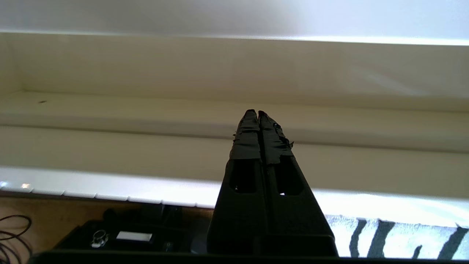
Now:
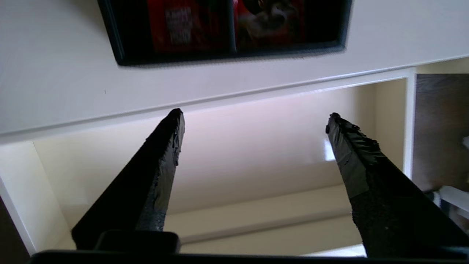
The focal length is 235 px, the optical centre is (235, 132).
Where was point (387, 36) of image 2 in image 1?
out of view
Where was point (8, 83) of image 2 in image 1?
out of view
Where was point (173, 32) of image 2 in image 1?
out of view
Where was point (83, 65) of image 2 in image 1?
out of view
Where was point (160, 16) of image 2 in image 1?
out of view
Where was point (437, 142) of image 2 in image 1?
out of view
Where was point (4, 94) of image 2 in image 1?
out of view
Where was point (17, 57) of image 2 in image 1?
out of view
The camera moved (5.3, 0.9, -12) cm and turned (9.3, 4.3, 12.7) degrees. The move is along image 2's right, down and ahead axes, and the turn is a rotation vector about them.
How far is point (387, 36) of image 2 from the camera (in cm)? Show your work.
Match in image 1: out of view, so can't triangulate
Depth by eye ≈ 21.7 cm
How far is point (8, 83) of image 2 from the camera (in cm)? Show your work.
Match in image 1: out of view, so can't triangulate
Depth by eye ≈ 20.4 cm
